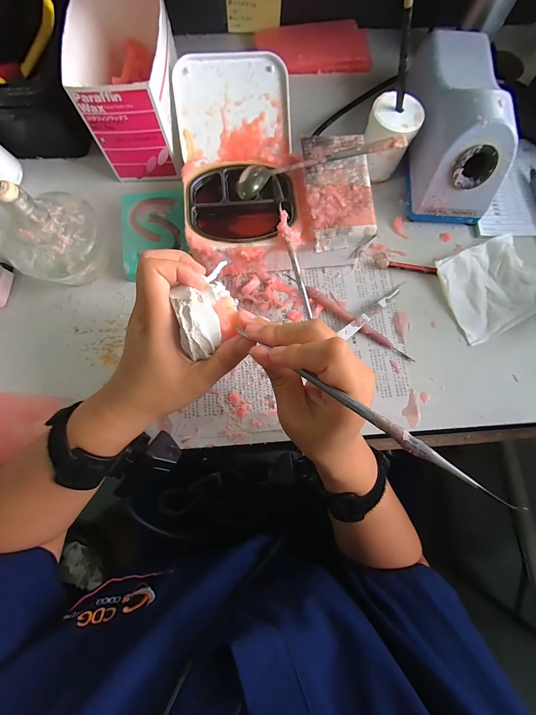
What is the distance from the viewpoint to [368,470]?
24.2 centimetres

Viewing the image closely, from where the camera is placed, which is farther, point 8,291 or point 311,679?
point 8,291

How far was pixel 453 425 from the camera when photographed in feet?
0.998

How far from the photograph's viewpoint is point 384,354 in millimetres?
321

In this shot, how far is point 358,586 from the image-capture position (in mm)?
262

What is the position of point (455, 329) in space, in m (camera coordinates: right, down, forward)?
(0.215, -0.032, 0.329)

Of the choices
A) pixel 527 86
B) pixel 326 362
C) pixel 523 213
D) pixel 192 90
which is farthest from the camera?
pixel 527 86

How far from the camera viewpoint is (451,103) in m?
0.306

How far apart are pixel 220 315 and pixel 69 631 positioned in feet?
0.891

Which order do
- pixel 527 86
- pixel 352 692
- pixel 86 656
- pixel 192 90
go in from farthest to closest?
1. pixel 527 86
2. pixel 192 90
3. pixel 86 656
4. pixel 352 692

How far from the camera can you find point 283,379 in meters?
0.185

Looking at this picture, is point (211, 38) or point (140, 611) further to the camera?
point (211, 38)

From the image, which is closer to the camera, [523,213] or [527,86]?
[523,213]

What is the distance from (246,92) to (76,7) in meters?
0.195

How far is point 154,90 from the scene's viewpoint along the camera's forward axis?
282 mm

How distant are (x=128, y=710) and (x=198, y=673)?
1.71 inches

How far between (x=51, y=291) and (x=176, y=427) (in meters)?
0.213

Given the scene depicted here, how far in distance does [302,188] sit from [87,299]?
269 millimetres

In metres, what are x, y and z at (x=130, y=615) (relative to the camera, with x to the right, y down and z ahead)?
(-0.109, 0.205, 0.228)

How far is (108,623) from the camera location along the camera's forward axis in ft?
0.749

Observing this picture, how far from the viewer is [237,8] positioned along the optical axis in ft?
1.358

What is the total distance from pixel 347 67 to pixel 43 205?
45.4 centimetres

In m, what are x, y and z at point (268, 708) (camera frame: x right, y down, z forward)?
(0.000, 0.212, 0.174)
